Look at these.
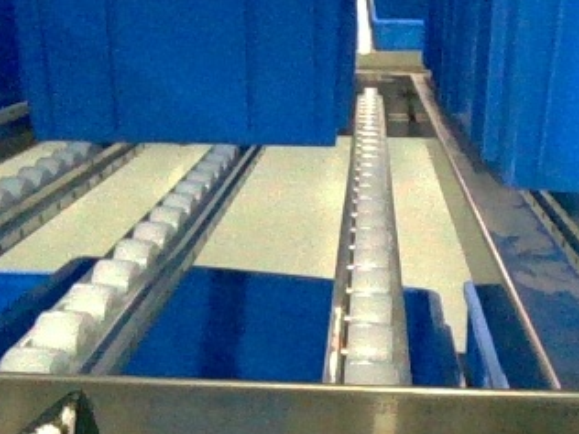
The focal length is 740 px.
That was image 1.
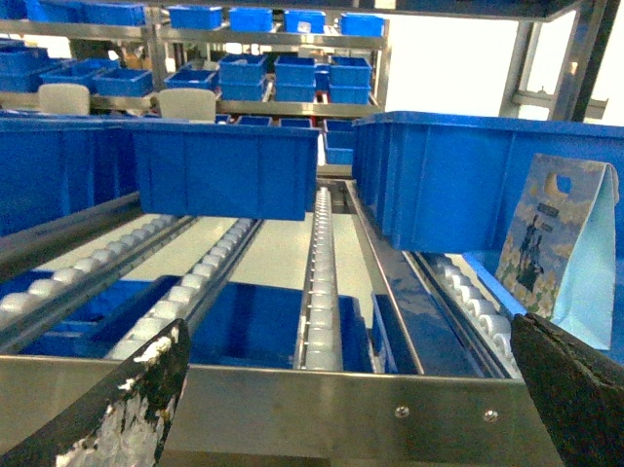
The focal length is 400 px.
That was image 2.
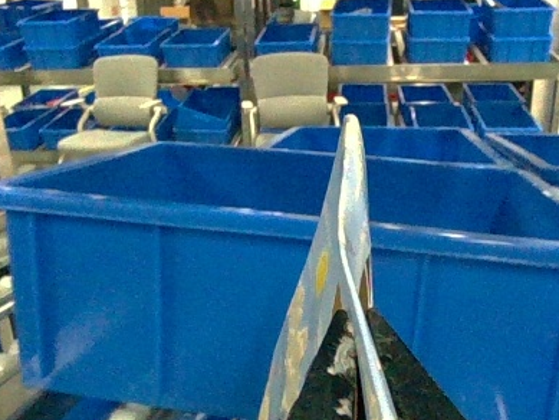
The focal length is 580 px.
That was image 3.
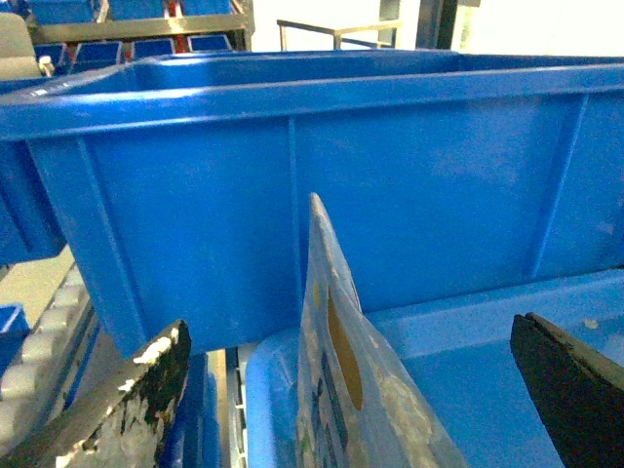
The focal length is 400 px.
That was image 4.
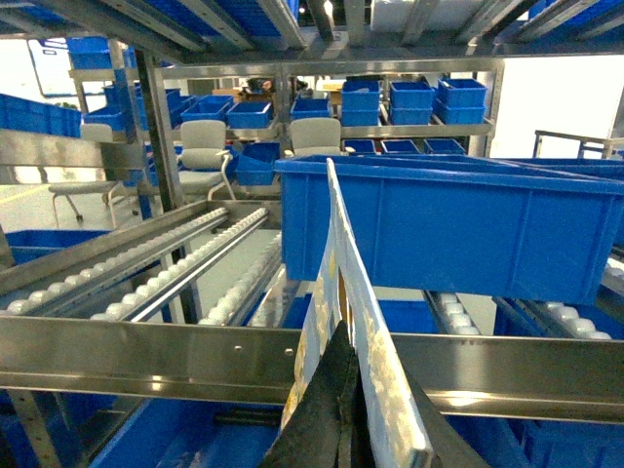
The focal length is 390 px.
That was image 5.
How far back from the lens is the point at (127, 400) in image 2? 0.072 m.
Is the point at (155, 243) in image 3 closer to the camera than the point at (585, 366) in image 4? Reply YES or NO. NO.
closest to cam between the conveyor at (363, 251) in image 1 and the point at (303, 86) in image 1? The conveyor at (363, 251) in image 1.
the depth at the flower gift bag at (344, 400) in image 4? 0.119 m.
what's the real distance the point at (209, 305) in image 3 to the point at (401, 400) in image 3 0.383 m.
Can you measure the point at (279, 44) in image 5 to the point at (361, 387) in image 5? 1.215 m.
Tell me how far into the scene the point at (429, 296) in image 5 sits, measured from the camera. 0.615 m.
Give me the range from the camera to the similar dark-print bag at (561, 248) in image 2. 0.323 m.
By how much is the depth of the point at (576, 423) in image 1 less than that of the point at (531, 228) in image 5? 0.278 m.
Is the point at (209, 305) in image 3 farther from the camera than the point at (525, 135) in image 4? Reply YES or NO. YES.
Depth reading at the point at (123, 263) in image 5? 0.814 m.
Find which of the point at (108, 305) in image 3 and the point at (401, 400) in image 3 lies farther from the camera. The point at (108, 305) in image 3.
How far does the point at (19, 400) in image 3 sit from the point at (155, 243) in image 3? 0.193 m.
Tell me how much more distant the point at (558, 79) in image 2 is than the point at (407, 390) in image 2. 0.675 m.
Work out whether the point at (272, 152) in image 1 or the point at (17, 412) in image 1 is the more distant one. The point at (272, 152) in image 1.
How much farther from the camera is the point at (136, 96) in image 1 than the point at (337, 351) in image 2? 0.427 m.
